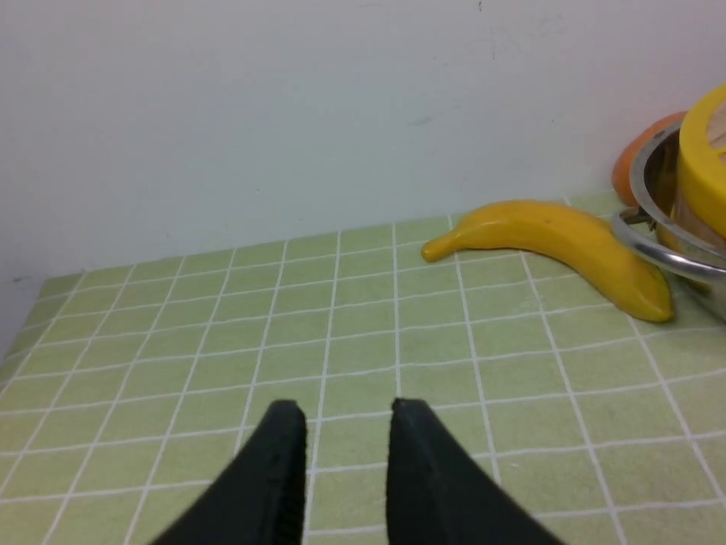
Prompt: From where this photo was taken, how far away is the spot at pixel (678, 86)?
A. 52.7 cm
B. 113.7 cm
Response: A

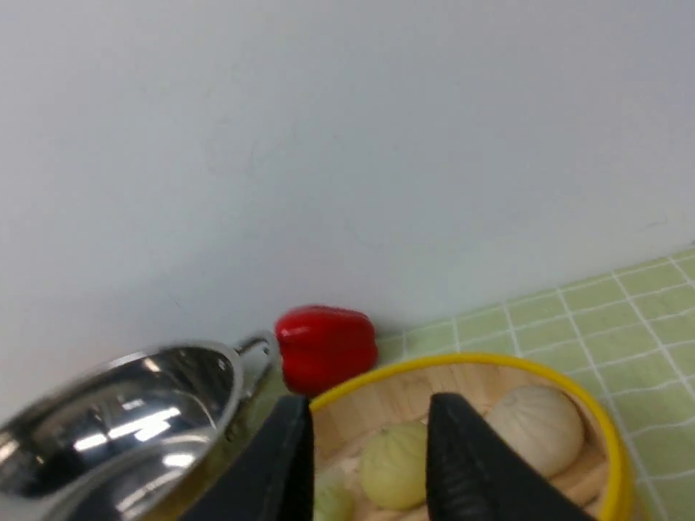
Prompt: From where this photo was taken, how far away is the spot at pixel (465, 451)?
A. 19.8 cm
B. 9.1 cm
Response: B

